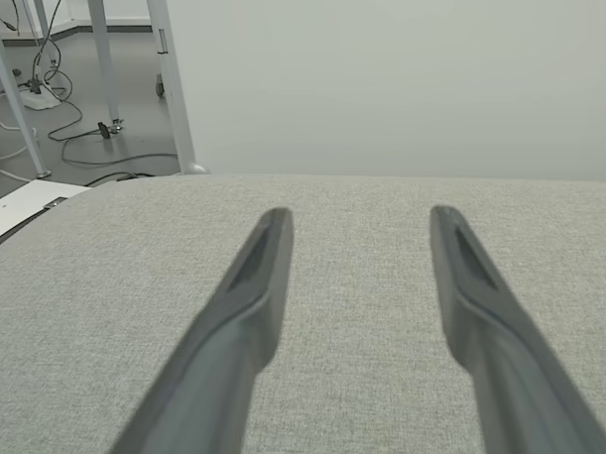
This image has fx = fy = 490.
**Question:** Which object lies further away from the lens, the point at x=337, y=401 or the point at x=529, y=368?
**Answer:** The point at x=337, y=401

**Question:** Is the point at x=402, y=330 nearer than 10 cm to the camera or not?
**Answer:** No

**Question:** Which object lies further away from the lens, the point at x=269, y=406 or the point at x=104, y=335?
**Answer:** The point at x=104, y=335

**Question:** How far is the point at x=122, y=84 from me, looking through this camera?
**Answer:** 206.7 cm

